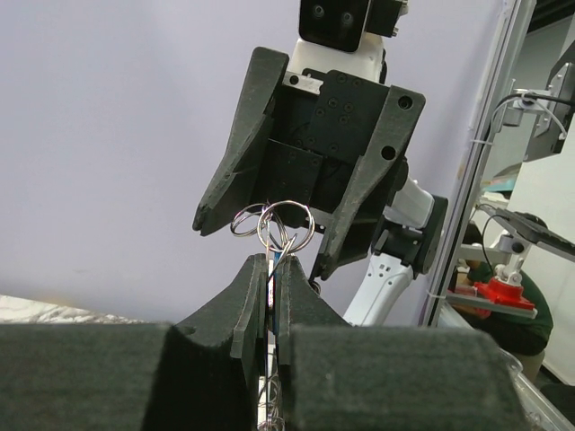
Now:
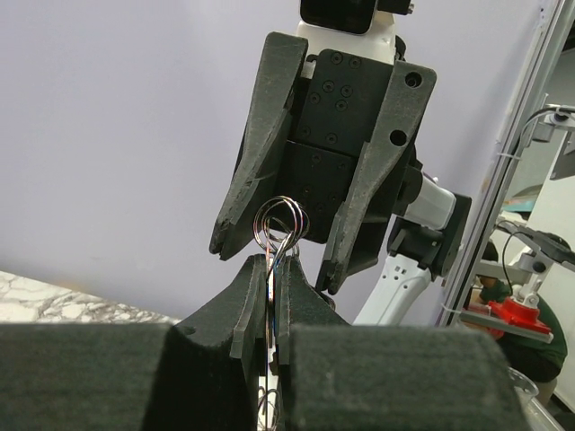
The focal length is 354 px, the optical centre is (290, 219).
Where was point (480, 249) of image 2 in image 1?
[459, 235]
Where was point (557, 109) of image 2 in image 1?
[522, 95]
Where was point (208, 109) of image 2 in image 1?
[182, 113]
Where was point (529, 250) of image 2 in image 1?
[507, 232]
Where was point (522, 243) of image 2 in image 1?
[500, 226]
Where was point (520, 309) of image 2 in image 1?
[505, 288]
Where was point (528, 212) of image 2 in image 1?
[510, 191]
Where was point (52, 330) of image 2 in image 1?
on the gripper
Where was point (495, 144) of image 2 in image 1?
[468, 130]
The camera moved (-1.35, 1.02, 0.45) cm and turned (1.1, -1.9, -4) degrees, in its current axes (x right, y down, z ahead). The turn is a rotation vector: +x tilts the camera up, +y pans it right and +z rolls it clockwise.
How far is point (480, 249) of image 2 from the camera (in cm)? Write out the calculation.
Match in image 1: (459, 235)
Lens distortion: small
With the camera's turn undone = (459, 235) rotated by (-1.1, 1.9, 4) degrees = (472, 255)
Parallax in x = 472 - 480 = -8 px, too small to triangulate
Depth by eye ≈ 71.0 cm
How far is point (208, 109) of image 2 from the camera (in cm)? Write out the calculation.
Match in image 1: (182, 113)
Lens distortion: small
With the camera's turn undone = (182, 113) rotated by (-1.1, 1.9, 4) degrees = (203, 115)
Parallax in y = 115 - 109 = 6 px, too small to triangulate
Depth by eye ≈ 70.9 cm
